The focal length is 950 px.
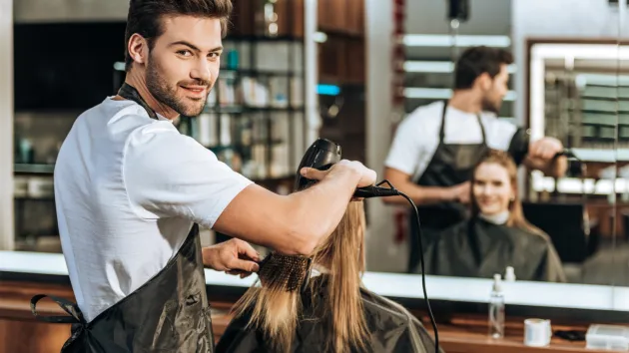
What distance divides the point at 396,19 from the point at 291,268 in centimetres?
493

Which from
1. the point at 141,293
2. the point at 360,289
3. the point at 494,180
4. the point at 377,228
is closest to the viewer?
the point at 141,293

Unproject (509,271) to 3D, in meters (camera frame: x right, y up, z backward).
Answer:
(0.65, -0.32, -3.18)

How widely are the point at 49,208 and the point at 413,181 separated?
10.3 feet

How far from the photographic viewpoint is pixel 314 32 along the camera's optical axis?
7242mm

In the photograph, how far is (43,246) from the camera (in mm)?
6559

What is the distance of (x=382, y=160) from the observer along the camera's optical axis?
273 inches

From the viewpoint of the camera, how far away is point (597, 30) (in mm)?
5898

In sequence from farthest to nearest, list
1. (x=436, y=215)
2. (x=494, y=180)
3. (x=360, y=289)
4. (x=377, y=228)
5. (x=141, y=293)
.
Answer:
(x=377, y=228), (x=436, y=215), (x=494, y=180), (x=360, y=289), (x=141, y=293)

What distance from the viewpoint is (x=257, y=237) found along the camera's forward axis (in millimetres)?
1645

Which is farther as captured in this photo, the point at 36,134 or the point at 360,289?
the point at 36,134

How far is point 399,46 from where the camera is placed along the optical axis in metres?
7.00

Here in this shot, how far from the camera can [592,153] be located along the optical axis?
5934mm

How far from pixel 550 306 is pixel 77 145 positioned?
1.62 metres

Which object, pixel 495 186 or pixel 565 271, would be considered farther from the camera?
pixel 565 271

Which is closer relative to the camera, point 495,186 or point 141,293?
point 141,293

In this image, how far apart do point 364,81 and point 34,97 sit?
2.44 meters

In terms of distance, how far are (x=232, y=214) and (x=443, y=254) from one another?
2.86m

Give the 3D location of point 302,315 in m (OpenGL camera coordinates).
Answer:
(-0.03, -0.35, -2.40)

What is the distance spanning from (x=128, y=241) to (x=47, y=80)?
544cm

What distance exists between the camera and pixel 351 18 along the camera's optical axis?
23.4 feet

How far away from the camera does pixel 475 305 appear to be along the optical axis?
9.59 feet

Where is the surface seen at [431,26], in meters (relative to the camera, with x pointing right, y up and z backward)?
(0.83, 1.06, -6.75)
